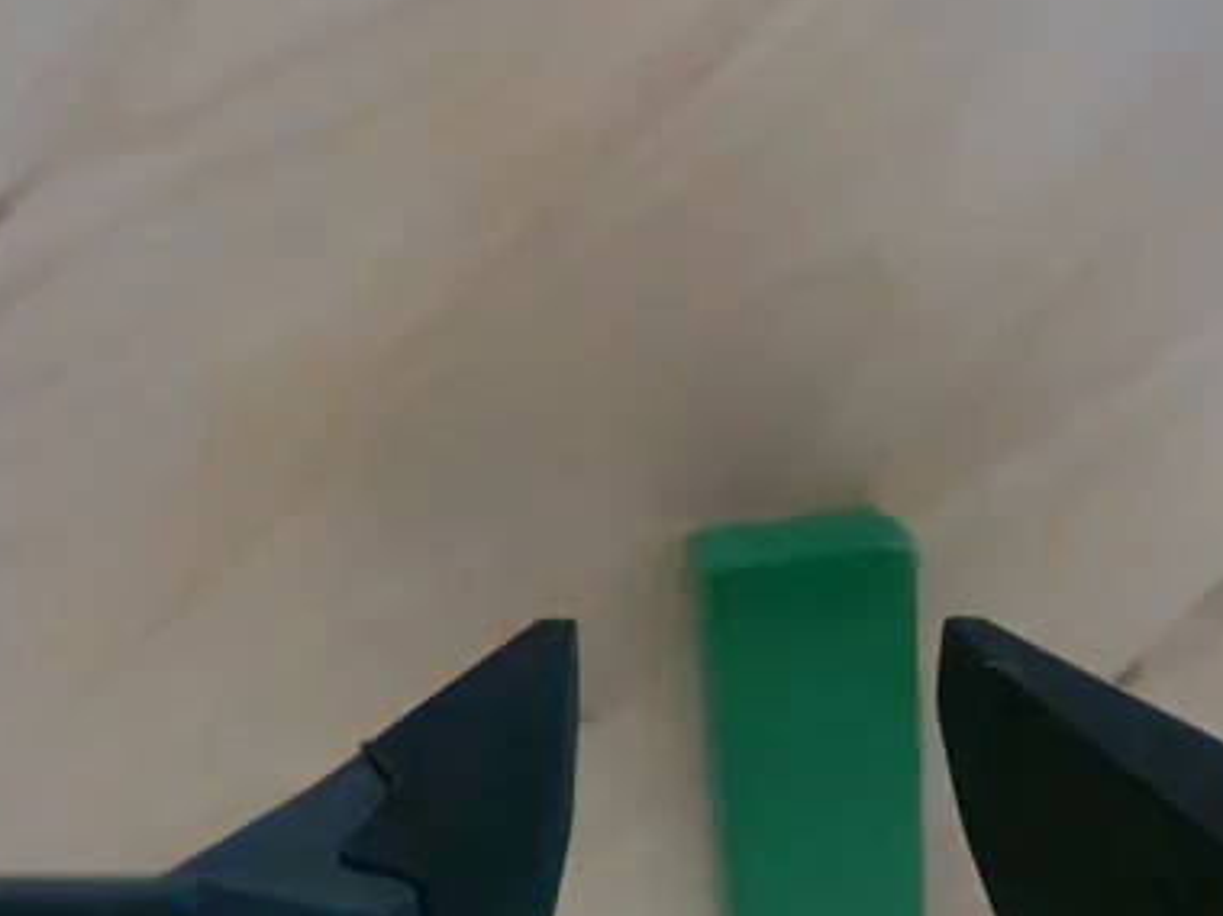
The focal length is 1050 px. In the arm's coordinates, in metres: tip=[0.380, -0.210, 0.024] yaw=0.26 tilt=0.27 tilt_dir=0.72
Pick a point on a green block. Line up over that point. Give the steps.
Green block: pixel (805, 743)
Spot straight below the gripper: (706, 626)
Offset right in the picture ≈ 0.012 m
Offset up in the picture ≈ -0.017 m
Picture right, in the arm's axes = (cos(yaw), sin(yaw)) = (cos(0.26), sin(0.26)) = (0.966, 0.257)
Picture up, in the arm's axes = (-sin(yaw), cos(yaw)) = (-0.257, 0.966)
Move = offset right × picture right + offset up × picture up = 0.012 × (0.966, 0.257) + (-0.017) × (-0.257, 0.966) = (0.016, -0.013) m
Goal = tip + move = (0.380, -0.210) + (0.016, -0.013) = (0.396, -0.223) m
Length of the move = √(0.016² + (-0.013)²) = 0.021 m
Already lined up (within 0.02 m)? 0.021 ≥ 0.02, so no
